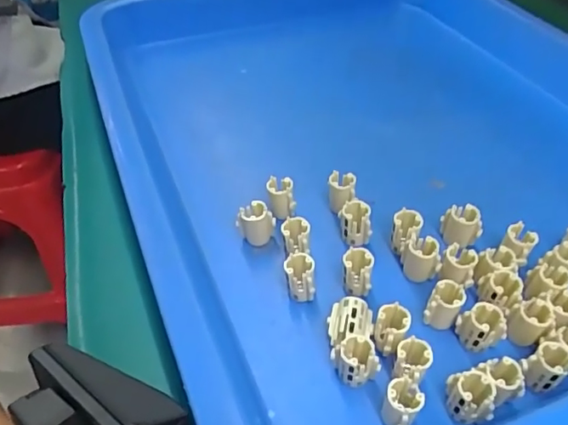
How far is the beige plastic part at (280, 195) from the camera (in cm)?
28.5
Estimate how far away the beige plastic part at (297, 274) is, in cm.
25.1
